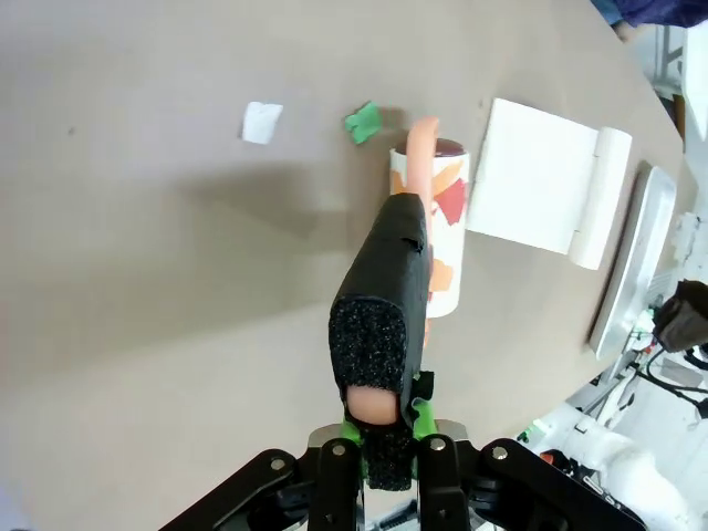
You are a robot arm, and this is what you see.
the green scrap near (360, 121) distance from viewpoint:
0.21 m
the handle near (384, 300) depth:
0.09 m
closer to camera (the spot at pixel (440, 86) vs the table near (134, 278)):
the table near (134, 278)
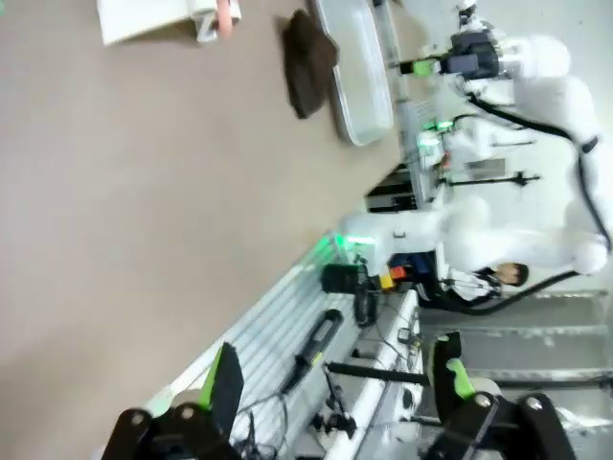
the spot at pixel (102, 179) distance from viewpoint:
0.27 m
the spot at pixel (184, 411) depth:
0.09 m
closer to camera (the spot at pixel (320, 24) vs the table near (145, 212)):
the table near (145, 212)
